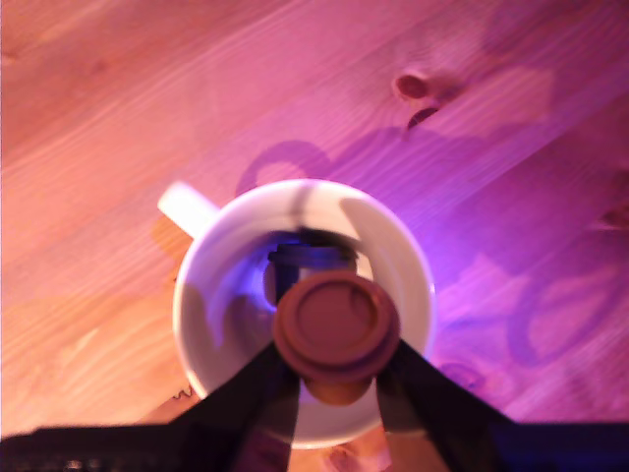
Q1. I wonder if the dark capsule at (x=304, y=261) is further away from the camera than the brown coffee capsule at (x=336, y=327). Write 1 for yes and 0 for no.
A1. 1

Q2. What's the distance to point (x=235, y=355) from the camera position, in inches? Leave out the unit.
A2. 6.6

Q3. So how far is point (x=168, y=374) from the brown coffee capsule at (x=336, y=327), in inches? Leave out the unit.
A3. 5.3

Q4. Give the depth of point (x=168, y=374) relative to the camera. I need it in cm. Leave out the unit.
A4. 21.0

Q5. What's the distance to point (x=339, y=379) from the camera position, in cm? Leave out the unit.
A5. 9.8

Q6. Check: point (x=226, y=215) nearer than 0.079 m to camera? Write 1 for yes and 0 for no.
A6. 0

